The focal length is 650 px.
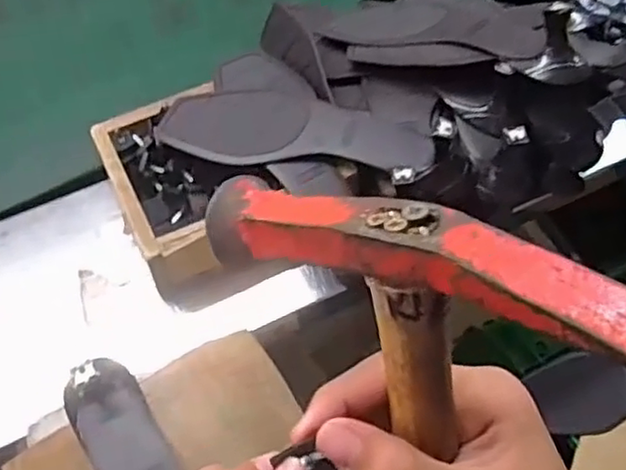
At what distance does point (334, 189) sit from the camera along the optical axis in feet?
1.680

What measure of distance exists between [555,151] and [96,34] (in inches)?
19.35

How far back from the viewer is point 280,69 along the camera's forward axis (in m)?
0.573

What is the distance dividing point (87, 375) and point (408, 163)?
0.273 metres

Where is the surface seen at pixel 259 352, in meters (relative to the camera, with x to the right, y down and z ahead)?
(-0.040, 0.084, 0.465)

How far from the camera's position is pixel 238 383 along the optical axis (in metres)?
0.454

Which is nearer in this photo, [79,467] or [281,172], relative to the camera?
[79,467]

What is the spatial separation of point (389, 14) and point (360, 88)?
94 mm

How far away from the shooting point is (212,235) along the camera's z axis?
239mm

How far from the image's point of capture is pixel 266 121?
0.536 meters

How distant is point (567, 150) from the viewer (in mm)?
544

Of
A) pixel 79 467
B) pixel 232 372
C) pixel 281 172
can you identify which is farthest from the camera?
pixel 281 172

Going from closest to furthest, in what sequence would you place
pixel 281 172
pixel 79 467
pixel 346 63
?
pixel 79 467, pixel 281 172, pixel 346 63

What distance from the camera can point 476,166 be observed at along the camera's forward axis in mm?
522

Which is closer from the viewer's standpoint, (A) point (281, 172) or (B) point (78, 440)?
(B) point (78, 440)

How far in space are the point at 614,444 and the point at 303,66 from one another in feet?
2.248

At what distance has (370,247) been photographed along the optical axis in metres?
0.200

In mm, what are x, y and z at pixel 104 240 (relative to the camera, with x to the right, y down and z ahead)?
(-180, 4, 545)

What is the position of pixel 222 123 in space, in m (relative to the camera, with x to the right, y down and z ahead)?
(-0.077, -0.093, 0.536)

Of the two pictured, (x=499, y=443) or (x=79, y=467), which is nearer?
(x=499, y=443)

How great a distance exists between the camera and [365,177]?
526mm

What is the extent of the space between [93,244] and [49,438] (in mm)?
177
